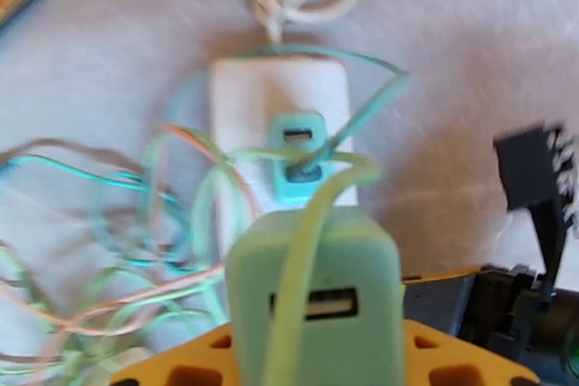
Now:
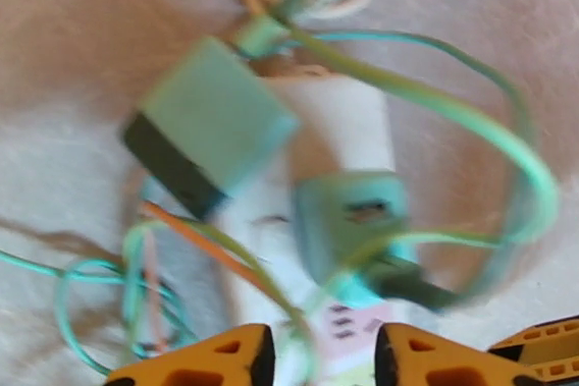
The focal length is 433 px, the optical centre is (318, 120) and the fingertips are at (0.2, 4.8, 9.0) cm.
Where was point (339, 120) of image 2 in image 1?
[306, 89]
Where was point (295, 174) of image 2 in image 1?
[267, 122]
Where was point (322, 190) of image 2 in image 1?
[275, 124]
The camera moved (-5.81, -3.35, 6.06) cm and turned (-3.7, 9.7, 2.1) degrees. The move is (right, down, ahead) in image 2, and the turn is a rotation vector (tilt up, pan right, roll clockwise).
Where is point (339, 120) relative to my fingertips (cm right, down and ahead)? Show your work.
Same point in image 1: (306, 89)
Lens distortion: small
With the camera's turn undone = (306, 89) rotated by (3.7, -9.7, -2.1) degrees = (230, 62)
Shift in x = 230 - 339 = -109 px
Pixels from centre = 230 - 318 = -88 px
Depth = (focal length * move right - pixels from centre * move ahead) / shift = (433 * (-5.81) - (-88) * 6.06) / (-109) = (-2515.73 - (-533.28)) / (-109) = -1982.45 / (-109) = 18.2 cm
Right of the camera = (x - centre x) * depth / focal length = (339 - 318) * 18.2 / 433 = 0.9 cm
Down from the camera = (y - centre y) * depth / focal length = (120 - 120) * 18.2 / 433 = 0.0 cm
Offset = (right, down, depth) - fingertips = (0.9, 0.0, 18.2) - (0.2, 4.8, 9.0) = (0.7, -4.8, 9.2) cm
Would closing now pinch that exact spot? no
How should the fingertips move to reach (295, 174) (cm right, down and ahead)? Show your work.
Same point in image 1: (267, 122)
Lens distortion: small
With the camera's turn undone = (267, 122) rotated by (3.7, -9.7, -2.1) degrees = (190, 97)
Shift in x = 190 - 295 = -105 px
Pixels from centre = 190 - 318 = -128 px
Depth = (focal length * move right - pixels from centre * move ahead) / shift = (433 * (-5.81) - (-128) * 6.06) / (-105) = (-2515.73 - (-775.68)) / (-105) = -1740.05 / (-105) = 16.6 cm
Right of the camera = (x - centre x) * depth / focal length = (295 - 318) * 16.6 / 433 = -0.9 cm
Down from the camera = (y - centre y) * depth / focal length = (174 - 120) * 16.6 / 433 = 2.1 cm
Offset = (right, down, depth) - fingertips = (-0.9, 2.1, 16.6) - (0.2, 4.8, 9.0) = (-1.1, -2.7, 7.6) cm
Would closing now pinch that exact spot? no
